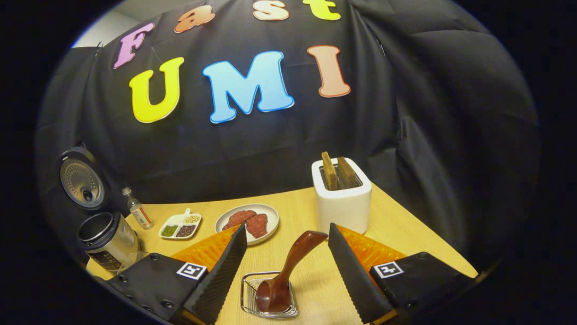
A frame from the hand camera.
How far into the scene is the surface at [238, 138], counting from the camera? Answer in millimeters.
688 millimeters
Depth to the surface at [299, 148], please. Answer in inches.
29.0 inches
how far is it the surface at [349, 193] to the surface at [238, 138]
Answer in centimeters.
53.1 centimeters
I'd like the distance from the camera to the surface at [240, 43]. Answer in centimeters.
56.6 centimeters
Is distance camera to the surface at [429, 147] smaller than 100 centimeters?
Yes
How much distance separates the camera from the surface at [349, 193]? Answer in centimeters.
31.4 centimeters
